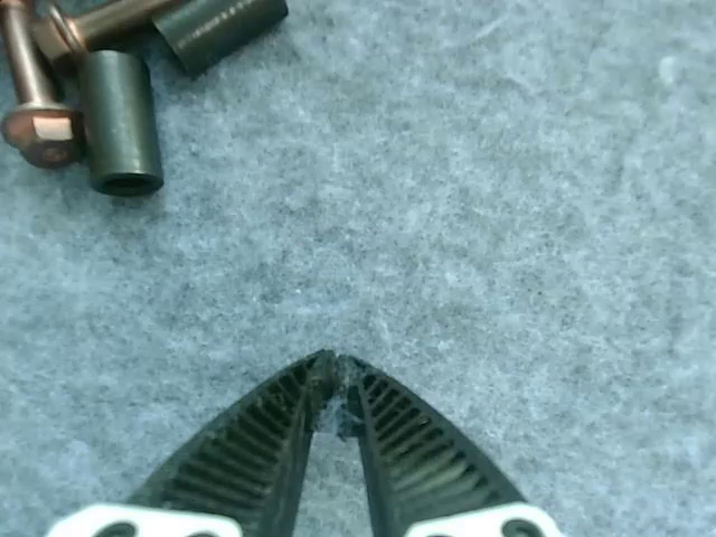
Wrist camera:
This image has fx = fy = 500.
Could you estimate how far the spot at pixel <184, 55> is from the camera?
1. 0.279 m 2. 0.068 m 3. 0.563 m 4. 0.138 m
4
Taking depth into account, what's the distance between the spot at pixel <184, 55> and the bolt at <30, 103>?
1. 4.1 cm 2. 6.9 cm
1
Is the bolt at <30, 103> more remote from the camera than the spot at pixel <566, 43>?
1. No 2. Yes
1
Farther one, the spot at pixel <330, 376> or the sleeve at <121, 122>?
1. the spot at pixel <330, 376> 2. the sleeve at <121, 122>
2
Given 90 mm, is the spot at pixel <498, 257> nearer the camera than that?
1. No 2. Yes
1
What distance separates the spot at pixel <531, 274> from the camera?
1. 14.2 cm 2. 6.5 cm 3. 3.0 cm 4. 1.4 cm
1
